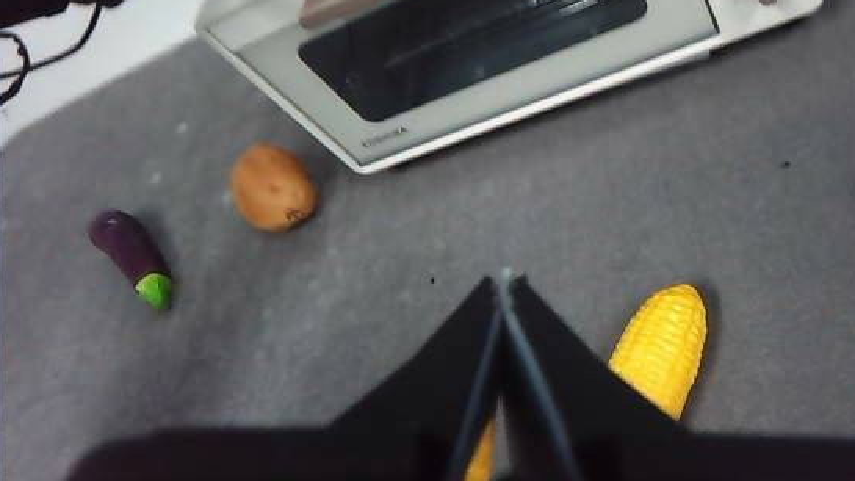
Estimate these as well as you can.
Q: To nest the bumpy yellow corn cob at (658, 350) onto the potato, which horizontal direction must the bumpy yellow corn cob move as the camera sees it: left or right?
A: left
Q: Turn this picture through a half turn: is the bumpy yellow corn cob then on the right or left of it?
A: left
Q: Viewed upside down, would the bumpy yellow corn cob look lower in the photo than the potato?
A: no
